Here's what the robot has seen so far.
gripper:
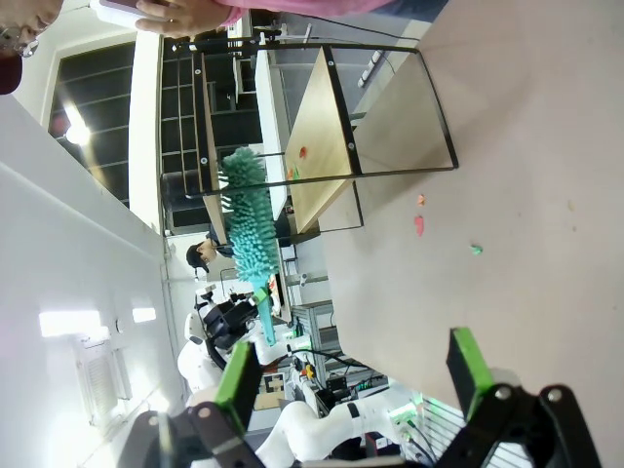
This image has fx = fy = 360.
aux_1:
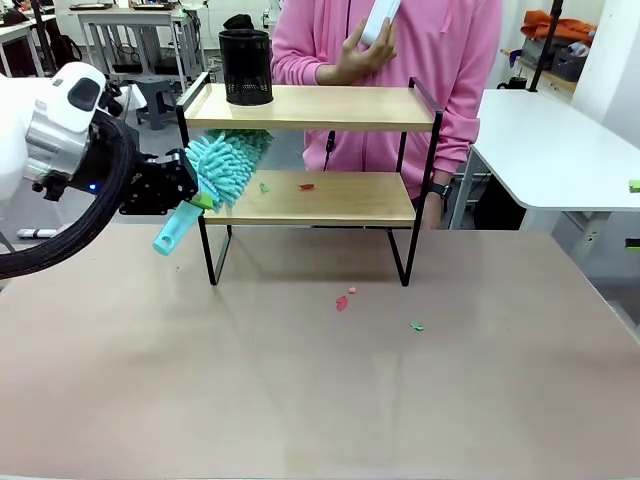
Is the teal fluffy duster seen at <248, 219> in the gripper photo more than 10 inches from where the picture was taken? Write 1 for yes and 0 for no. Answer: 1
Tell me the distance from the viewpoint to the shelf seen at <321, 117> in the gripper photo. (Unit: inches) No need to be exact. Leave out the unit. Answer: 20
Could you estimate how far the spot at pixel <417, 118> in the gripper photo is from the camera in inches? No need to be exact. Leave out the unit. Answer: 21
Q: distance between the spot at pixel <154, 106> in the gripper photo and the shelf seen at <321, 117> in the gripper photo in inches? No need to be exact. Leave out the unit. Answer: 211
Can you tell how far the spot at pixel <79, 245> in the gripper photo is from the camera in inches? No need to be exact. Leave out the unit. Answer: 107
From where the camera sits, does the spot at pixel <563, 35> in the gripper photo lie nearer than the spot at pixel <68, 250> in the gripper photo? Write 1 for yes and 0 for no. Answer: 1
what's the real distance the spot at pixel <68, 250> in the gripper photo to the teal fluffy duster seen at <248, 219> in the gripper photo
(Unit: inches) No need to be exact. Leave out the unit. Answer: 104
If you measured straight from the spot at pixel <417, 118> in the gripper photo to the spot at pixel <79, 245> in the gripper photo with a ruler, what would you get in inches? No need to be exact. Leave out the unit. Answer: 123
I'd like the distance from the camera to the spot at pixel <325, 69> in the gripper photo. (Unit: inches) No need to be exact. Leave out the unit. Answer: 18
